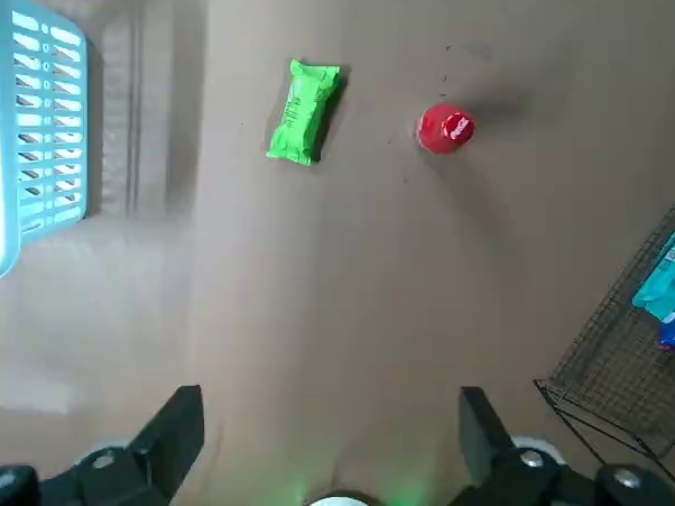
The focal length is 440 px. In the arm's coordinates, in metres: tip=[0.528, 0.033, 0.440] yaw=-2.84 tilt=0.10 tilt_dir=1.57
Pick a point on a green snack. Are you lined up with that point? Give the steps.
Green snack: at (293, 144)
Where the gripper would land: (362, 211)
Offset right in the picture ≈ -0.084 m
Offset up in the picture ≈ 0.089 m
Picture right, in the arm's axes = (cos(yaw), sin(yaw)) = (cos(-2.84), sin(-2.84)) = (-0.955, -0.297)
Picture up, in the arm's axes = (-sin(yaw), cos(yaw)) = (0.297, -0.955)
Move = offset right · picture right + offset up · picture up = -0.084 · (-0.955, -0.297) + 0.089 · (0.297, -0.955) = (0.107, -0.060) m
Goal = tip + move = (0.528, 0.033) + (0.107, -0.060) = (0.635, -0.027) m
Length of the move = √(0.107² + (-0.060)²) = 0.123 m
Lined up (within 0.02 m)? 0.123 ≥ 0.02, so no
